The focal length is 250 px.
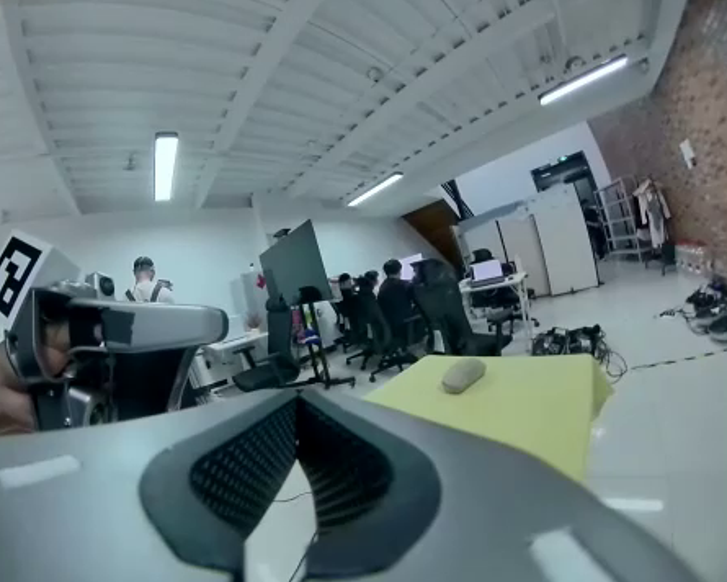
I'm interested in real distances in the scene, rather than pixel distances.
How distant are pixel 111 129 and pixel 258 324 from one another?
250.2 cm

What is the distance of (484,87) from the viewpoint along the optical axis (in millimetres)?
2370

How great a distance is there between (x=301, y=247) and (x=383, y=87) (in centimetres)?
185.9

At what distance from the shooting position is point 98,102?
866 mm

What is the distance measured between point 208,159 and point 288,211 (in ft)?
5.827

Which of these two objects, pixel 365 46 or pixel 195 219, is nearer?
pixel 365 46

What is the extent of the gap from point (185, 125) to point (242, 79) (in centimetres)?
75.9

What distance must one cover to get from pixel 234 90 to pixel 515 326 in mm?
4159

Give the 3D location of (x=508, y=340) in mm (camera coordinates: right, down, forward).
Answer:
(1091, 375, 1791)

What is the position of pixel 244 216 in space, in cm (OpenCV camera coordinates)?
(-188.8, -120.1, 351.4)

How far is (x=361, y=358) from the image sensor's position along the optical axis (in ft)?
11.509

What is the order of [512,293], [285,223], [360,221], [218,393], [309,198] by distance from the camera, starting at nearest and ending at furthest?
[218,393] → [512,293] → [285,223] → [309,198] → [360,221]

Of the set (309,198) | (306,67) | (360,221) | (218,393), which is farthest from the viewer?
(360,221)

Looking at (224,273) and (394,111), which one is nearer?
(394,111)

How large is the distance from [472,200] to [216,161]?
6.192 m

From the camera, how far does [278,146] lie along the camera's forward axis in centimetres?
257.9

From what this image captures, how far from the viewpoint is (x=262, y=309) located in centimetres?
293.6

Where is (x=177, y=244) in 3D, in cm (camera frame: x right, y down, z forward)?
(-253.2, -62.1, 271.1)

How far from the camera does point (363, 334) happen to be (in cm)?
301.7

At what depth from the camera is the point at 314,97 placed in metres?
1.953

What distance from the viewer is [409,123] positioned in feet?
9.427

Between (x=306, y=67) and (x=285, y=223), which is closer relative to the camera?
(x=306, y=67)

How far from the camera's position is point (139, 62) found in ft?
2.675
